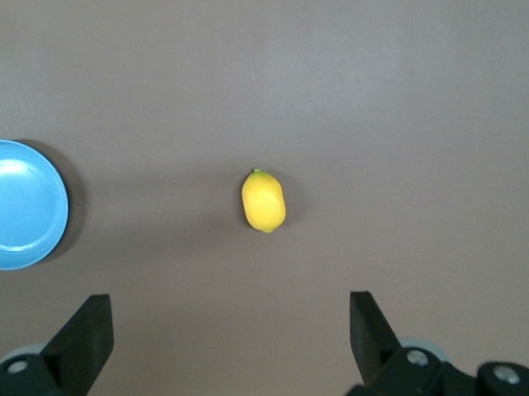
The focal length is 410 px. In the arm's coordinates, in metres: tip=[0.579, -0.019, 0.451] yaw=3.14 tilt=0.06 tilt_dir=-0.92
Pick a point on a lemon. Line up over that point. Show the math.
Lemon: at (261, 190)
Going straight down, the gripper lands at: (258, 172)
Error right in the image: about 0.005 m
Error up in the image: about -0.023 m
Image right, in the arm's axes = (cos(yaw), sin(yaw)) = (cos(3.14), sin(3.14)) = (-1.000, 0.002)
Image up, in the arm's axes = (-sin(yaw), cos(yaw)) = (-0.002, -1.000)
Move = error right * image right + error up * image up = 0.005 * (-1.000, 0.002) + (-0.023) * (-0.002, -1.000) = (-0.005, 0.023) m
Target = tip + move = (0.579, -0.019) + (-0.005, 0.023) = (0.574, 0.004) m
Length of the move = sqrt((-0.005)^2 + 0.023^2) = 0.024 m
Lined up before moving (within 0.02 m)? 0.024 >= 0.02, so no
